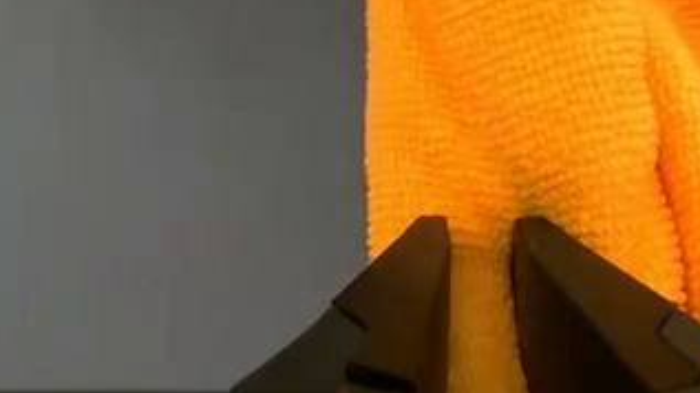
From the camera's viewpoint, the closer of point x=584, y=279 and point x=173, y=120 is point x=584, y=279.
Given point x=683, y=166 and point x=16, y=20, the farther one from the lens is point x=16, y=20.
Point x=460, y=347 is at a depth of 0.097 metres.
